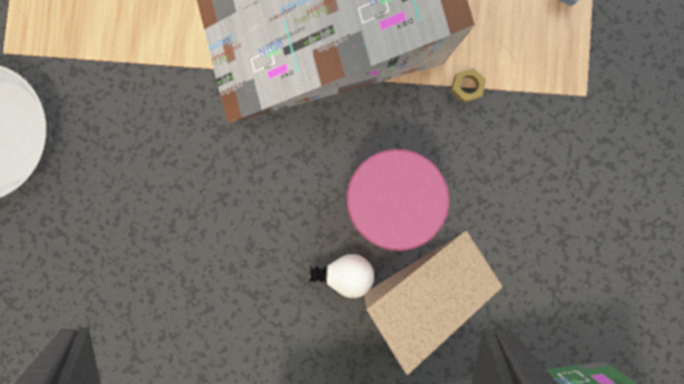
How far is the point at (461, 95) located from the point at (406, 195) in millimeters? 85 mm
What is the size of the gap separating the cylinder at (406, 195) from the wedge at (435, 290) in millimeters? 14 mm
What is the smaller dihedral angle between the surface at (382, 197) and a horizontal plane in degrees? 0°
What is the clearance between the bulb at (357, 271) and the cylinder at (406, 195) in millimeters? 13 mm
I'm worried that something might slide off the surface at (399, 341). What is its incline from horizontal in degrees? 35°
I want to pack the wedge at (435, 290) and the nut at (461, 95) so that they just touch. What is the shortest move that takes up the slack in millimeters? 85 mm
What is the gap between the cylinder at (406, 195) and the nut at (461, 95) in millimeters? 49 mm
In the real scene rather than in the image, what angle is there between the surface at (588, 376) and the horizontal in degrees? 90°
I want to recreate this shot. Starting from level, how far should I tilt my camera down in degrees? 90°
